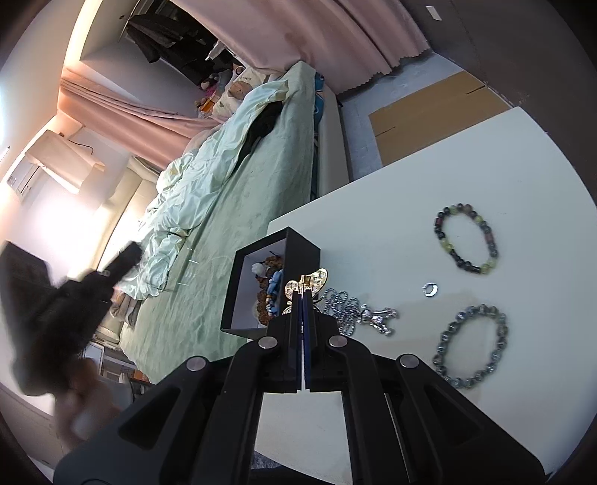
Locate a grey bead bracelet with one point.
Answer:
(471, 345)

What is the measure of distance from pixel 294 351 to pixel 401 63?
187.1 cm

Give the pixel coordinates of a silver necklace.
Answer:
[358,308]

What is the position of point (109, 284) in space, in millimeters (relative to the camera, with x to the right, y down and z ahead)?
(-153, 36, 135)

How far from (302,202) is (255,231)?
0.156m

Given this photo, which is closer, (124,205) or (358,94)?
(358,94)

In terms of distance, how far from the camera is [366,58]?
43.80 inches

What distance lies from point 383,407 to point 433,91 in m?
1.351

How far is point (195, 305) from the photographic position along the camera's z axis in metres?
0.489

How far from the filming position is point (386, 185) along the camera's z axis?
0.265 meters

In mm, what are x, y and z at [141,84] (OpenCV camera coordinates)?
(-1566, -1531, 1468)

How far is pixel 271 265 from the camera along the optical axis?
1.032 feet

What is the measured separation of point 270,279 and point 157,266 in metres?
0.837

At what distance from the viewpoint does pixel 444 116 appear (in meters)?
0.768

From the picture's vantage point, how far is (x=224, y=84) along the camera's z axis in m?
1.782

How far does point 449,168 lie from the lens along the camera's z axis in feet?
0.680

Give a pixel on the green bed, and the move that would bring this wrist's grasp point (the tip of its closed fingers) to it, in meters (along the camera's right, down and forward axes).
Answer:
(238, 239), offset (-0.131, -0.037, 0.354)

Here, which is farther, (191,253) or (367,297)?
(191,253)

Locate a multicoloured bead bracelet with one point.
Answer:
[466, 239]

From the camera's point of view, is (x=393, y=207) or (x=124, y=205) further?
(x=124, y=205)

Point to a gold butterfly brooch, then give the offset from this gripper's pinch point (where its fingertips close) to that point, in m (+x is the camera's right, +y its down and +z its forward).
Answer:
[311,282], offset (0.006, -0.012, 0.003)

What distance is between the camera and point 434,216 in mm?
202

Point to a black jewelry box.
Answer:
[288,276]
